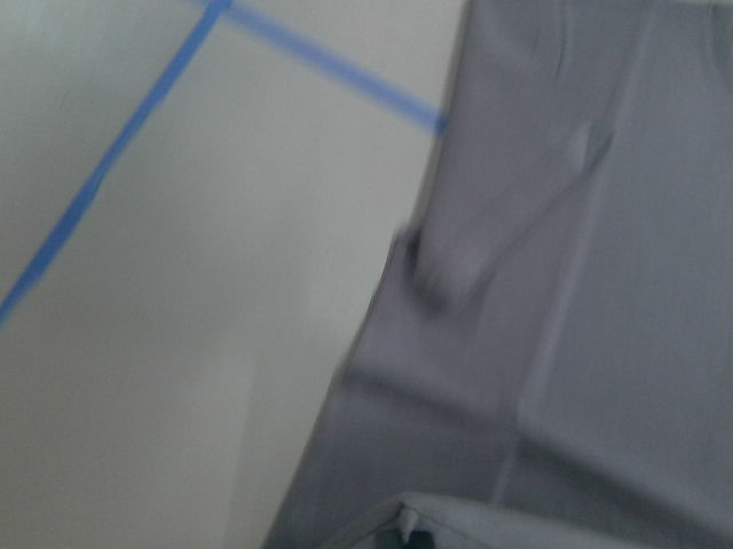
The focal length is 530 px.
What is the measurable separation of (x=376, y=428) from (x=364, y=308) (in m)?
0.066

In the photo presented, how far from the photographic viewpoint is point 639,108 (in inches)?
13.59

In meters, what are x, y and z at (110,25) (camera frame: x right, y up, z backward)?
(-0.152, 0.150, -0.315)

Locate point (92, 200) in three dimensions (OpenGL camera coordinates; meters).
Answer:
(-0.149, 0.042, -0.289)

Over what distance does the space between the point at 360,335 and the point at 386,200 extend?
8.2 centimetres

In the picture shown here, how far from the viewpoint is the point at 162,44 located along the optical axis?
1.042ft

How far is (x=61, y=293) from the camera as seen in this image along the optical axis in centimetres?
27.8

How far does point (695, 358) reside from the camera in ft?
1.023

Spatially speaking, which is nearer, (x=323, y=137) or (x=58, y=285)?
(x=58, y=285)

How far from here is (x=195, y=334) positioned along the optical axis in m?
0.290

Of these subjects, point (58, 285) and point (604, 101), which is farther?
point (604, 101)

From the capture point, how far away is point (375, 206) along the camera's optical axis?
0.317 m

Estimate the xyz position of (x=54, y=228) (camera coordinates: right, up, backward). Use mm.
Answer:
(-167, 26, -284)

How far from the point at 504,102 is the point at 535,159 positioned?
1.69 inches

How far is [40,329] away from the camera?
274 millimetres

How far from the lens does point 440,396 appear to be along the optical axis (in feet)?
0.941

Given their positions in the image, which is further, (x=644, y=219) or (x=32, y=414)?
(x=644, y=219)

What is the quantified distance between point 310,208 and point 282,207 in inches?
0.65

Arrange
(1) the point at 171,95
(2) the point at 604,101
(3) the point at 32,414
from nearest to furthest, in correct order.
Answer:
(3) the point at 32,414, (1) the point at 171,95, (2) the point at 604,101

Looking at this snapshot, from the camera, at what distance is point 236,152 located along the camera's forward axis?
1.017ft

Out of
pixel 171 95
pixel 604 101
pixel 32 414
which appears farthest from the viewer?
pixel 604 101

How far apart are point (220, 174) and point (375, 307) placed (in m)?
0.117

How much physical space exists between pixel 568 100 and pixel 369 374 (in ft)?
0.703
